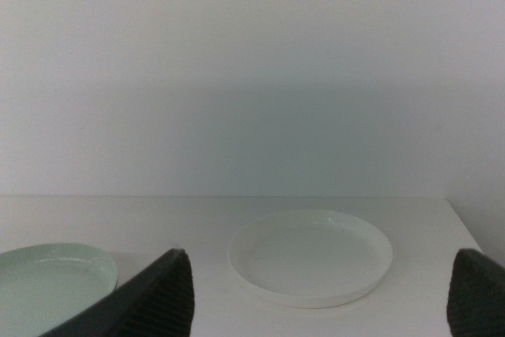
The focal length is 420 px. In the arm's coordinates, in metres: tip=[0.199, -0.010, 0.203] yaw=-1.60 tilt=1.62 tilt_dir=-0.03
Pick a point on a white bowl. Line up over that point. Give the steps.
White bowl: pixel (310, 256)
Where the gripper would land: below the image
Error right in the image ≈ 0.005 m
Error up in the image ≈ 0.342 m
Image right, in the arm's axes = (cos(yaw), sin(yaw)) = (cos(-1.60), sin(-1.60)) = (-0.029, -1.000)
Image up, in the arm's axes = (-sin(yaw), cos(yaw)) = (1.000, -0.029)
Move = error right × image right + error up × image up = 0.005 × (-0.029, -1.000) + 0.342 × (1.000, -0.029) = (0.342, -0.015) m
Target = tip + move = (0.199, -0.010) + (0.342, -0.015) = (0.541, -0.025) m
Distance to move = √(0.342² + (-0.015)²) = 0.342 m
Lined up before the move (within 0.02 m)? 0.342 ≥ 0.02, so no
